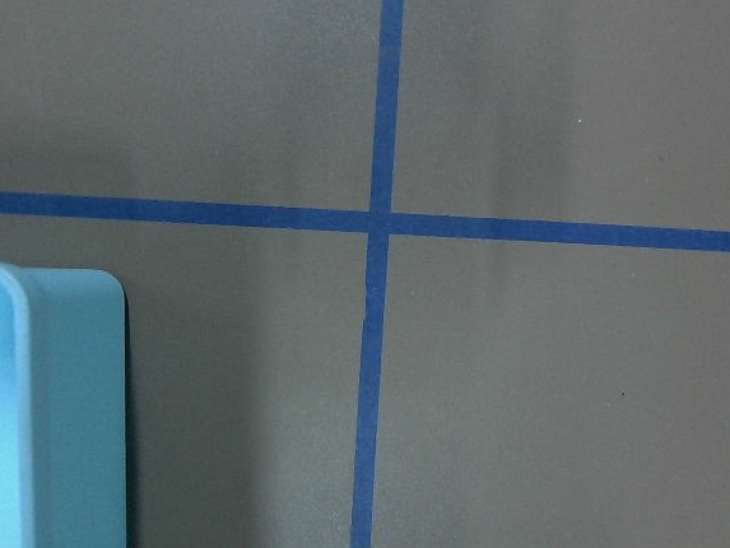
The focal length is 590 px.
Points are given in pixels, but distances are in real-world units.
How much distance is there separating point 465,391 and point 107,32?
240 millimetres

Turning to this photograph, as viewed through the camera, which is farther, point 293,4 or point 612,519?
point 612,519

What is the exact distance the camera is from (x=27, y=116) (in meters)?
0.274

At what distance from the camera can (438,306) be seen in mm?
288

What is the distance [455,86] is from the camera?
0.281 meters

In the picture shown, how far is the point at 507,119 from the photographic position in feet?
0.928

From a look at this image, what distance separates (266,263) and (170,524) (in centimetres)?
13.8

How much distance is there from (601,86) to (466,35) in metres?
0.070

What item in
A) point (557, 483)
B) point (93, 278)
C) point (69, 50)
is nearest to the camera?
point (93, 278)

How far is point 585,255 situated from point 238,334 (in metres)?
0.174

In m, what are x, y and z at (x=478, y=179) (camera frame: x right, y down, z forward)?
(0.055, -0.046, 0.284)

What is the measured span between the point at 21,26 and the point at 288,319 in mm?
182

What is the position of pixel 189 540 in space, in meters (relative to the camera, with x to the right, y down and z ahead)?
(-0.087, 0.133, 0.290)

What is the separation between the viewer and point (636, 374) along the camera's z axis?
0.294 meters

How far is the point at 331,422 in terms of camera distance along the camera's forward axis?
0.289 metres

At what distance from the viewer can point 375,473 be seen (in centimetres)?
29.1

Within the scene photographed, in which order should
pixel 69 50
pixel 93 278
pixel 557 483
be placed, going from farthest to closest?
pixel 557 483 > pixel 69 50 > pixel 93 278

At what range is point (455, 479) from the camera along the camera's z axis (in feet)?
0.962

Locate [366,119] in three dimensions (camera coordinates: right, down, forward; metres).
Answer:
(0.001, -0.073, 0.280)

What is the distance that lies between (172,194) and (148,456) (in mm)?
128

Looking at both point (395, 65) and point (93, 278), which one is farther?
point (395, 65)

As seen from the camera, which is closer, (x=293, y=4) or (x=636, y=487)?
(x=293, y=4)

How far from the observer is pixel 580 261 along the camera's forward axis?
0.289m
